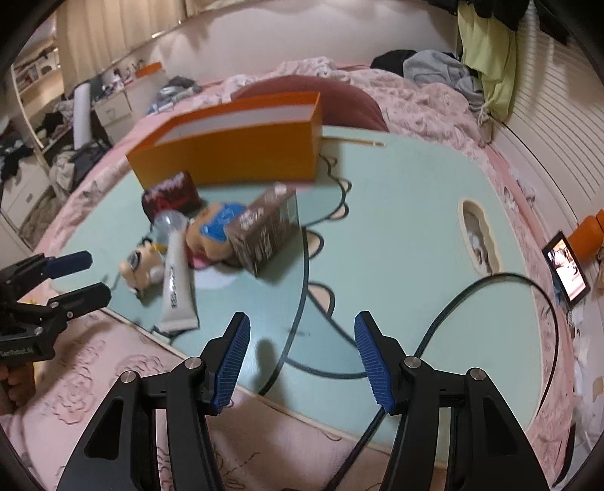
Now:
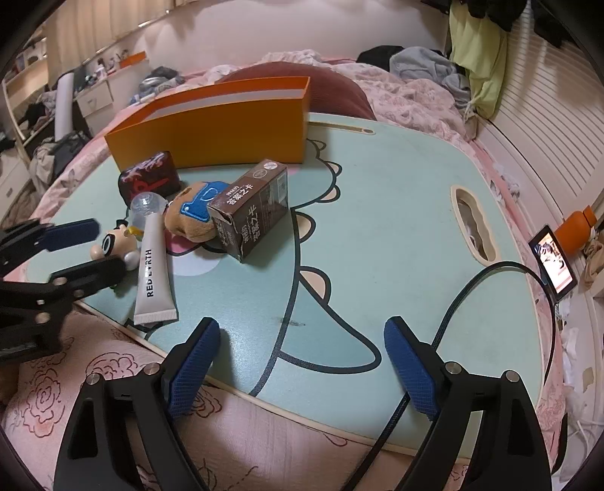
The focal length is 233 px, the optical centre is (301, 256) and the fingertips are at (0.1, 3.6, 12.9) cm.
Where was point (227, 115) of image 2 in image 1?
[241, 139]
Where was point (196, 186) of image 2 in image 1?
[215, 207]
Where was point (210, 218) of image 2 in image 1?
[226, 240]
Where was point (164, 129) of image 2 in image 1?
[182, 150]
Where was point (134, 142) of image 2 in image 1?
[153, 160]
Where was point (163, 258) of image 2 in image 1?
[185, 272]
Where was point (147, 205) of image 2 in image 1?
[170, 223]
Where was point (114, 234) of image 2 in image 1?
[141, 251]
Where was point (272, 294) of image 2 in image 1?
[282, 307]
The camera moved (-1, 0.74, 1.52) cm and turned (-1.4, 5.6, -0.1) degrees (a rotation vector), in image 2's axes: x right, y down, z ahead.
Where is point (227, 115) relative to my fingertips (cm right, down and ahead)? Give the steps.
Match in image 1: (241, 139)
Lens distortion: too large to triangulate
Estimated depth ≈ 17.0 cm
Right of the camera ≈ -6.6 cm
Down from the camera ≈ -12.4 cm
From the fingertips = (right, down, depth) − fingertips = (-6.6, -12.4, 17.0) − (0.1, 3.6, 12.9) = (-6.7, -16.0, 4.1) cm
Would the fingertips close on that exact spot? no
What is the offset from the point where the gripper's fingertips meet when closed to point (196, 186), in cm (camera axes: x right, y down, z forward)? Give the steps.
Match in image 1: (215, 207)
Lens distortion: too large to triangulate
Estimated depth ≈ 14.5 cm
Right of the camera ≈ -7.3 cm
Down from the camera ≈ -4.9 cm
From the fingertips = (right, down, depth) − fingertips = (-7.3, -4.9, 14.5) − (0.1, 3.6, 12.9) = (-7.4, -8.5, 1.6) cm
Would the fingertips close on that exact spot? no
